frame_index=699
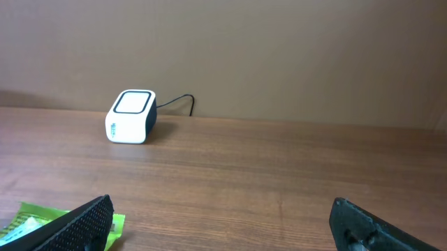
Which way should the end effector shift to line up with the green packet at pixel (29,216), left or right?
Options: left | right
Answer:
left
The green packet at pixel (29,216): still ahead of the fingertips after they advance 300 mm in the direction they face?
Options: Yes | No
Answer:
No
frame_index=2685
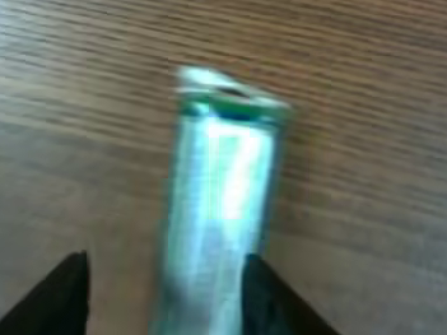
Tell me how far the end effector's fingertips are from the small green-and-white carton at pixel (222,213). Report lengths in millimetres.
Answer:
23 mm
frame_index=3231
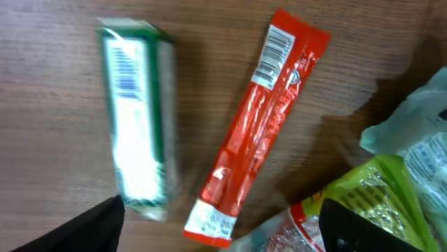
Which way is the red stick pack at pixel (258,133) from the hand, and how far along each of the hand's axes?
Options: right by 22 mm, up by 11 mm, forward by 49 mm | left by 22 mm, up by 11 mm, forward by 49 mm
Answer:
right by 22 mm, up by 11 mm, forward by 49 mm
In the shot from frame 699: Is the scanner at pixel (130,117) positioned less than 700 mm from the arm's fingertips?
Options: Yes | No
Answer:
Yes
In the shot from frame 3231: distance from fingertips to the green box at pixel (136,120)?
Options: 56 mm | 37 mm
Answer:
56 mm
